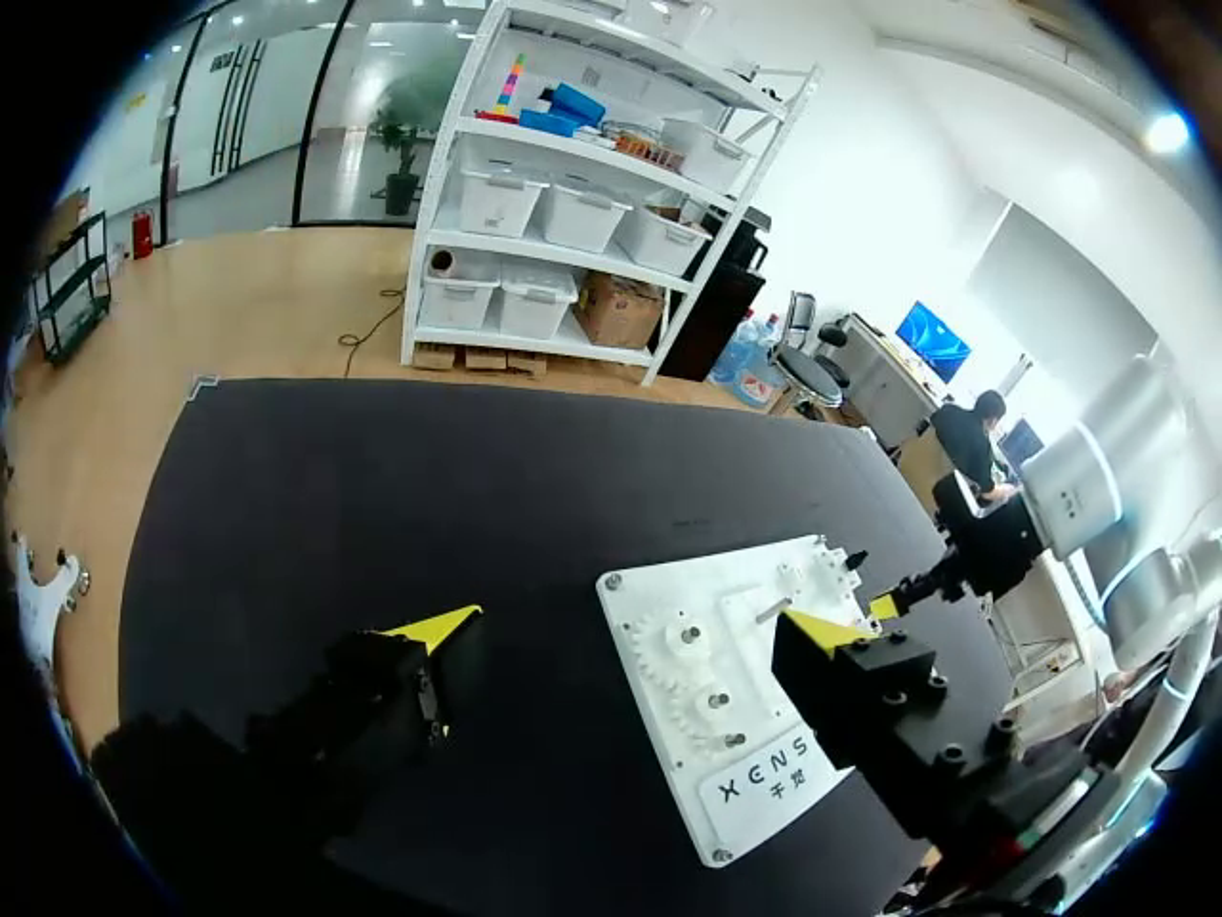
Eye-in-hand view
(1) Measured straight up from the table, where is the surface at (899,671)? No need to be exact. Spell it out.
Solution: Two hundred twenty-one millimetres
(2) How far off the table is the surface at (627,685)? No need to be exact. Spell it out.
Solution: Zero millimetres
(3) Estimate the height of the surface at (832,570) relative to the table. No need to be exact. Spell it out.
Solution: Twenty-three millimetres
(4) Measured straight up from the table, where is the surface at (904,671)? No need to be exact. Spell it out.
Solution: Two hundred twenty-one millimetres
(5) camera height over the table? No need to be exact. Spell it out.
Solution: Two hundred sixty-three millimetres
